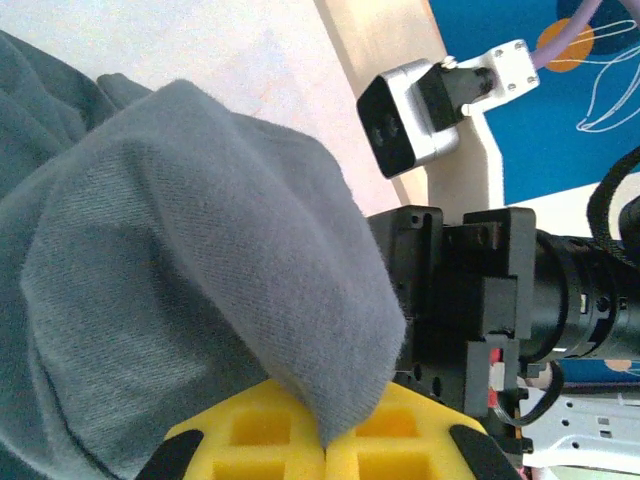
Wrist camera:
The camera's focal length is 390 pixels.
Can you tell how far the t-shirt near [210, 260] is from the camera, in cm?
about 7.1cm

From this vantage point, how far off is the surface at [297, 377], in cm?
about 6.7cm

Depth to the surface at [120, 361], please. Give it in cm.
about 8.1cm

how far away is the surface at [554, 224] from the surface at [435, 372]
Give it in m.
about 0.555m

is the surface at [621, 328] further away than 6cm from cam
yes

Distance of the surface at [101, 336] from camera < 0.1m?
yes

